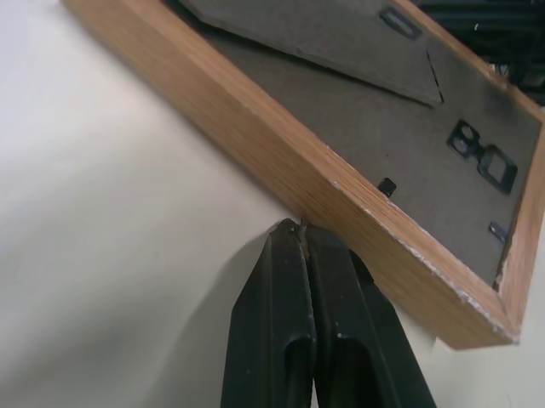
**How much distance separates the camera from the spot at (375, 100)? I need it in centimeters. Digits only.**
11.8

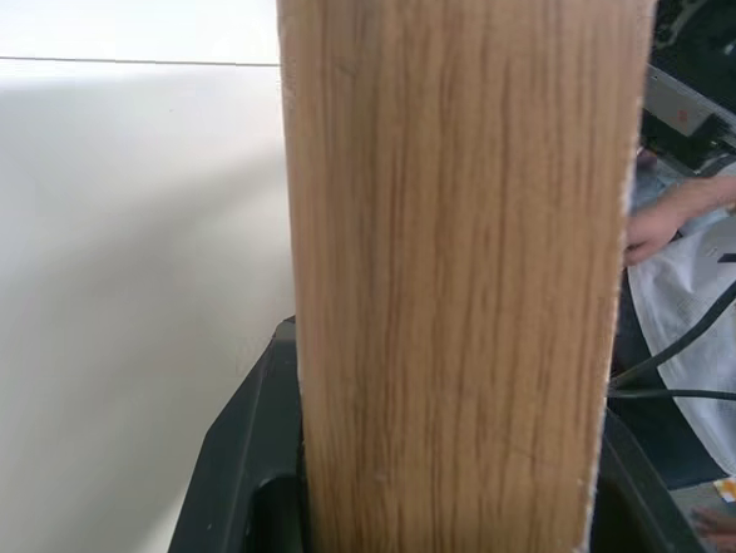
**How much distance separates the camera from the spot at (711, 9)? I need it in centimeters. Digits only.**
10.8

